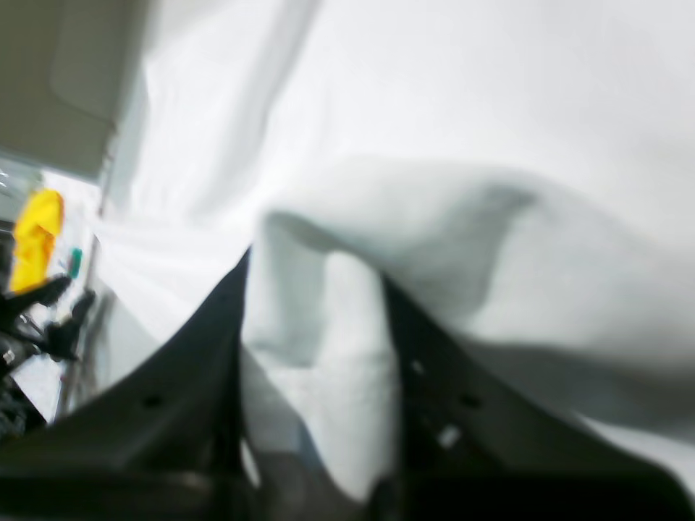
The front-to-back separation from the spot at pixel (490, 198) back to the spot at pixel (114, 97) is 0.470 m.
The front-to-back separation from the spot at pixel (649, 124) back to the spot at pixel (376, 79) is 0.079 m.
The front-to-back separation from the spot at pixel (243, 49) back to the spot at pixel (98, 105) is 0.283 m.
